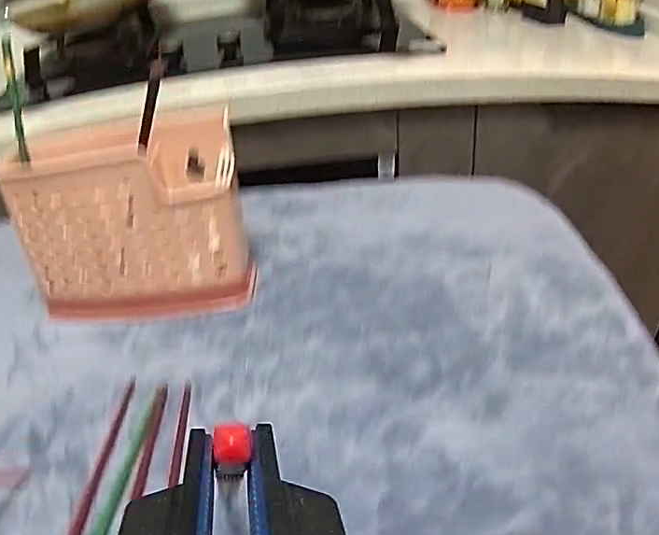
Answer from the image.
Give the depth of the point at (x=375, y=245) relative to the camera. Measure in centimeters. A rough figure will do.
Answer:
53 cm.
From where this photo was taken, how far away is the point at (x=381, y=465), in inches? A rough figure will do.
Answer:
13 in.
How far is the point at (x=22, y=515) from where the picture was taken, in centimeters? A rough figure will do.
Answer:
31 cm.
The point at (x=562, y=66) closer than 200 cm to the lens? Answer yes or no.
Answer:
Yes.
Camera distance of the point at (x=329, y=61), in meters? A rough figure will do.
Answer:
0.85 m.
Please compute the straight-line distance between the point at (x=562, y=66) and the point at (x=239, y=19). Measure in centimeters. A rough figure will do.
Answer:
66 cm.
